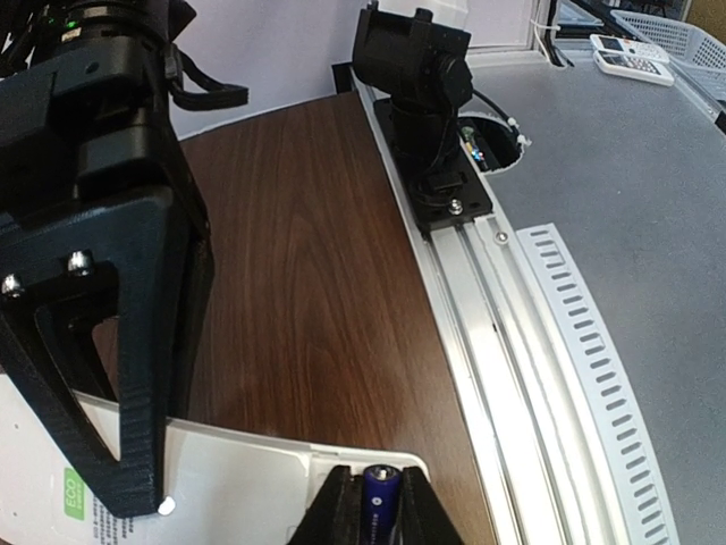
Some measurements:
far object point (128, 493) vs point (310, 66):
point (310, 66)
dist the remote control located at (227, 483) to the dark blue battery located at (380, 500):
3.8 cm
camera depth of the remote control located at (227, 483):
8.2 cm
